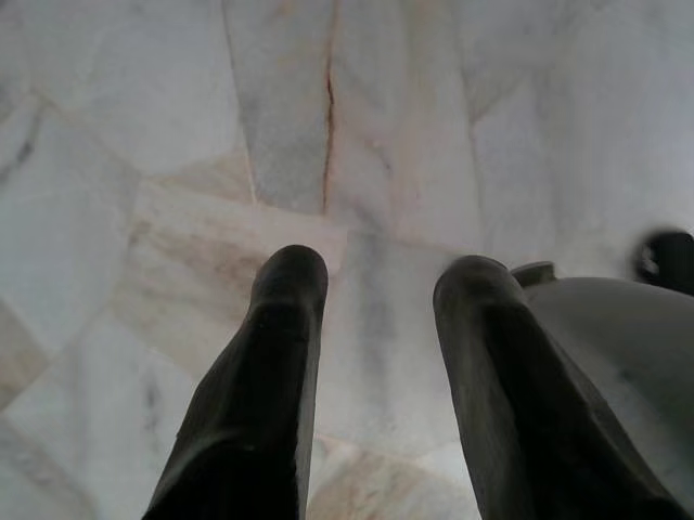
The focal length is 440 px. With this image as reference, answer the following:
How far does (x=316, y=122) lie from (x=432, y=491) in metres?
0.56

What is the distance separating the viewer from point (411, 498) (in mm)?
645

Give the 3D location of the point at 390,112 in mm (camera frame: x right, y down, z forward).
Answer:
(57, -207, 612)

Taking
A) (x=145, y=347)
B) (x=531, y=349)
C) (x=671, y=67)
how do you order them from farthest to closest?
1. (x=145, y=347)
2. (x=671, y=67)
3. (x=531, y=349)

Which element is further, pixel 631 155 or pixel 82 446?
pixel 82 446

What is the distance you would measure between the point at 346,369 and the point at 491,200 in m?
0.31

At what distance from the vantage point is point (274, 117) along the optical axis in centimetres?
62.7

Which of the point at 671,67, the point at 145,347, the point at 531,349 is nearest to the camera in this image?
the point at 531,349

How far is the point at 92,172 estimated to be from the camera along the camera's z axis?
26.23 inches

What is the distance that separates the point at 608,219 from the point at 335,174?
37.6 centimetres

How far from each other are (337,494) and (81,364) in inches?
17.41

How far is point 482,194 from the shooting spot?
608 mm

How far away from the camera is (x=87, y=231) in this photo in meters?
0.67

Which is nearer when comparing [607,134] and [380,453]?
[607,134]

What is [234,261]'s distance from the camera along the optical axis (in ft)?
2.14

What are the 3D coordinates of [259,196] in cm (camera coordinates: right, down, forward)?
(-13.0, -9.4, 64.0)

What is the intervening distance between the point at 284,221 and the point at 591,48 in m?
0.47

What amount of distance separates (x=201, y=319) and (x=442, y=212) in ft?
1.27

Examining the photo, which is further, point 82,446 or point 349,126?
point 82,446

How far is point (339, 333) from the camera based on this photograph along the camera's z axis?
639 mm

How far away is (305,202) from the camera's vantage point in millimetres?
633

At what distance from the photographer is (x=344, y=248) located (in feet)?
2.07

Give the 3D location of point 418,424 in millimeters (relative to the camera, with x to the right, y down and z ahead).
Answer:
(98, 234, 636)
